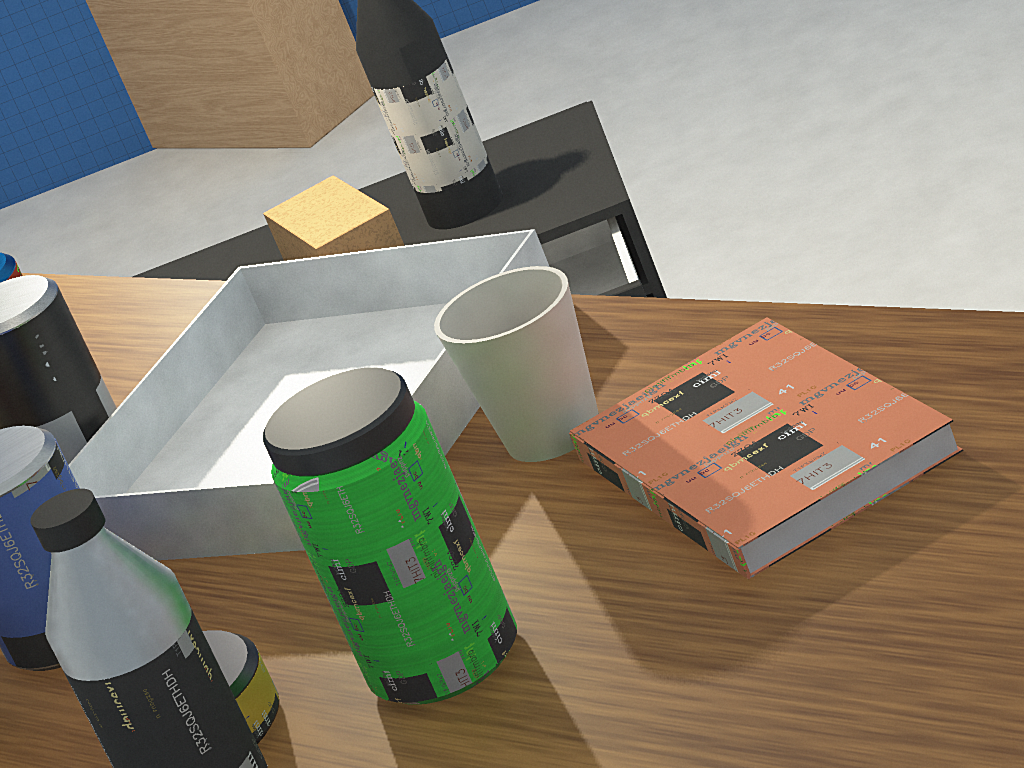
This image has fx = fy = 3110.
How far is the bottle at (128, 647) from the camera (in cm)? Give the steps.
Real span: about 6.2 cm
Edge pixels: (67, 678), (194, 615)
Apparent span = sqrt((194 - 67)^2 + (678 - 615)^2) = 142 px
Distance = focal length * real span / apparent span = 3110 * 6.2 / 142 = 135.8 cm
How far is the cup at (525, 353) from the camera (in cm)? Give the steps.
Real span: about 10.2 cm
Edge pixels: (488, 278), (573, 449)
Apparent span = sqrt((573 - 488)^2 + (449 - 278)^2) = 191 px
Distance = focal length * real span / apparent span = 3110 * 10.2 / 191 = 166.1 cm
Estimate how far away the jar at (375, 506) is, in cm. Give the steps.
Real span: about 15.9 cm
Edge pixels: (321, 380), (457, 694)
Apparent span = sqrt((457 - 321)^2 + (694 - 380)^2) = 342 px
Distance = focal length * real span / apparent span = 3110 * 15.9 / 342 = 144.6 cm
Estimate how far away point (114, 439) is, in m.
1.752
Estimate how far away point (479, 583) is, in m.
1.442
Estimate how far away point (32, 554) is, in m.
1.579
